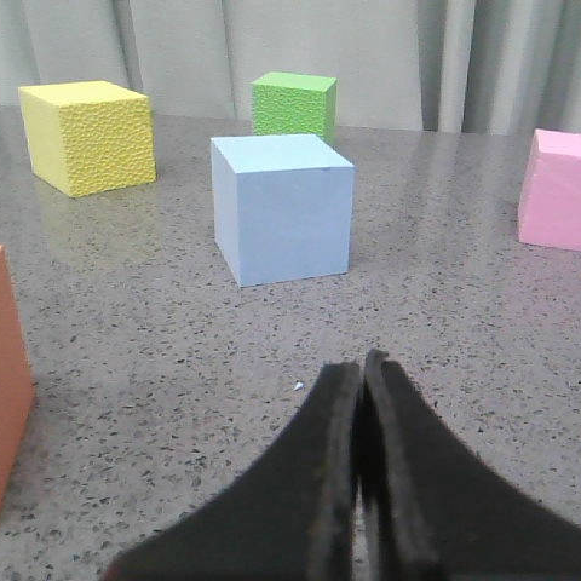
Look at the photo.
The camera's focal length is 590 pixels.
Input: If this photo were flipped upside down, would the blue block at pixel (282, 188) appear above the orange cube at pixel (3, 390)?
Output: No.
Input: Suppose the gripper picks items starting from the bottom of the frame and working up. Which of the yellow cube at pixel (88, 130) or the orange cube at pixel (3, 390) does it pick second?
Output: The yellow cube.
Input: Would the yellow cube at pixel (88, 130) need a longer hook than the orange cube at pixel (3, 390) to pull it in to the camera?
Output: Yes.
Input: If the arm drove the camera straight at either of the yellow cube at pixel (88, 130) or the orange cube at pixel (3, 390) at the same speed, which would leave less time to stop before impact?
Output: The orange cube.
